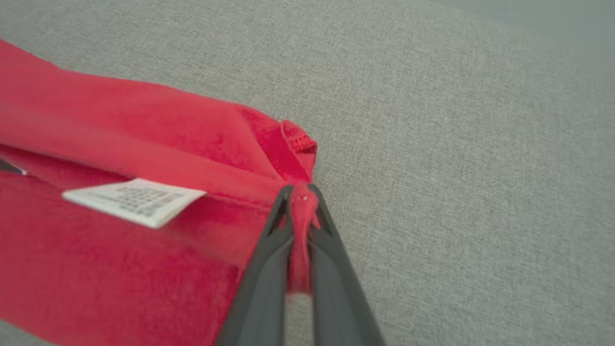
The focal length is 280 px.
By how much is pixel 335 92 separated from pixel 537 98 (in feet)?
0.55

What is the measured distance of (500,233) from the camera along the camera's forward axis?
17.6 centimetres

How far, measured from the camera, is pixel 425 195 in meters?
0.18

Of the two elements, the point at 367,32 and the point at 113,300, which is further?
the point at 367,32

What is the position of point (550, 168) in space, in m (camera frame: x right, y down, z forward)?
(0.169, -0.003, 0.205)

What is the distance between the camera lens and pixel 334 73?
21.3 centimetres

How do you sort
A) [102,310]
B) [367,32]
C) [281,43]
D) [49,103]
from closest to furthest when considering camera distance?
[102,310]
[49,103]
[281,43]
[367,32]

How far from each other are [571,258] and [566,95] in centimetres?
14.7

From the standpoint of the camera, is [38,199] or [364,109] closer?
[38,199]

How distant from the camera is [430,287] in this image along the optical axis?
0.16m

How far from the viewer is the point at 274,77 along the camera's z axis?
0.20 m

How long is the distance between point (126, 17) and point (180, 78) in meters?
0.09

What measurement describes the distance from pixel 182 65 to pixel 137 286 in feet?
0.48

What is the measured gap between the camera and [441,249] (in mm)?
166

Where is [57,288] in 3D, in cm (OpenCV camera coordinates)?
(-12.6, 5.9, 13.2)

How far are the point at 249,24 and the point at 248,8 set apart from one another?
0.02 m

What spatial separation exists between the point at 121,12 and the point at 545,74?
363mm

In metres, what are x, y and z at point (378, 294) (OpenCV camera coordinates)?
(0.037, 0.063, 0.151)

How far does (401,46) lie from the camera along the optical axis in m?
0.24

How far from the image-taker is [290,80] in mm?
203

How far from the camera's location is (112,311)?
131 mm

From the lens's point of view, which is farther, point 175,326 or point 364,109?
point 364,109

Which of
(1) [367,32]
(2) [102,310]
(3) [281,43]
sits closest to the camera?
(2) [102,310]
